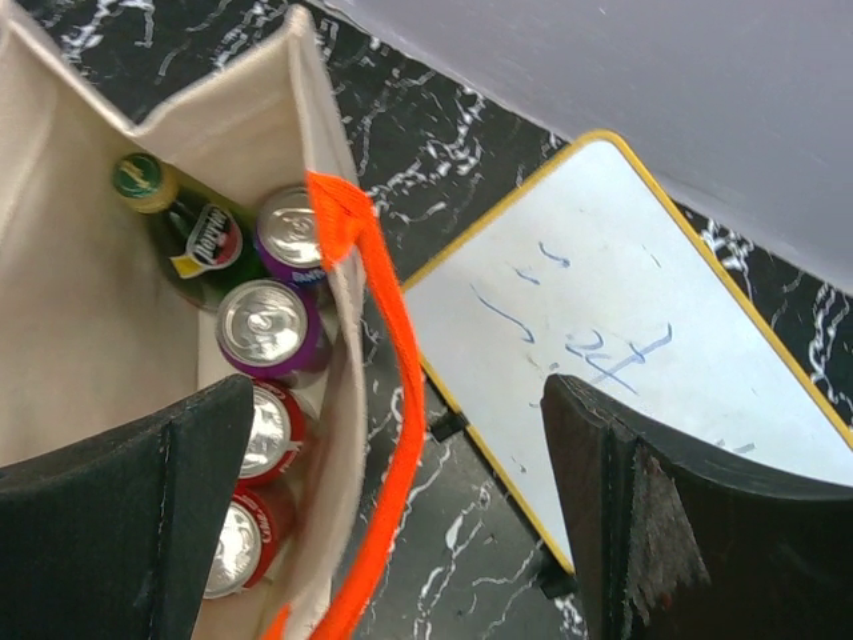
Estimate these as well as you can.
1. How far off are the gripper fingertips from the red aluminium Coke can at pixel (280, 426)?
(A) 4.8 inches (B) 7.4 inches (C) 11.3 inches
(B)
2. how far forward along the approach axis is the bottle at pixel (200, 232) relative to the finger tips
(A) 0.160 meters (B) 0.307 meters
(A)
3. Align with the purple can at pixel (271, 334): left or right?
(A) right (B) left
(B)
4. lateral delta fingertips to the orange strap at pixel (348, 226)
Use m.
left 0.020 meters
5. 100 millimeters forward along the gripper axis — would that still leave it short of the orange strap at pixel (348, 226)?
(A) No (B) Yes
(A)
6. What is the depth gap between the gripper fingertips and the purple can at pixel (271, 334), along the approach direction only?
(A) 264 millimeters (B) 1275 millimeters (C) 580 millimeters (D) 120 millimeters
(D)
